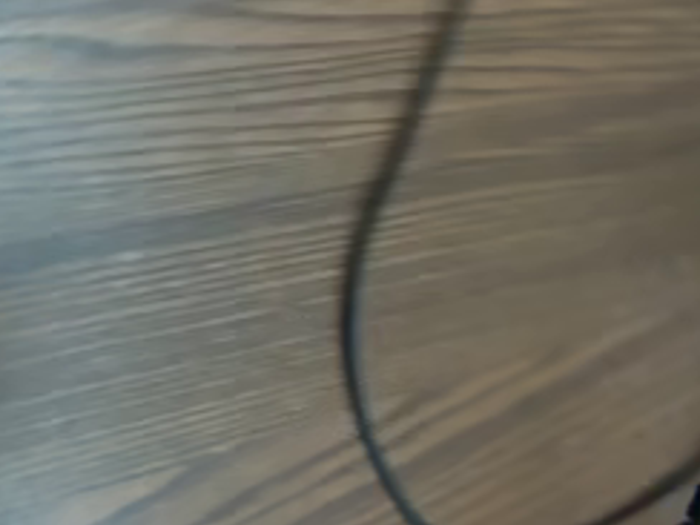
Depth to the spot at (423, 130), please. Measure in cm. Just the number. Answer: 38.6
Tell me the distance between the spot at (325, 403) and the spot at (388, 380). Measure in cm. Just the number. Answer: 3.1
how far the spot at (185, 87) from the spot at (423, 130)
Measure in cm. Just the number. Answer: 10.6
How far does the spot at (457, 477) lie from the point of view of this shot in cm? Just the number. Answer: 40.8
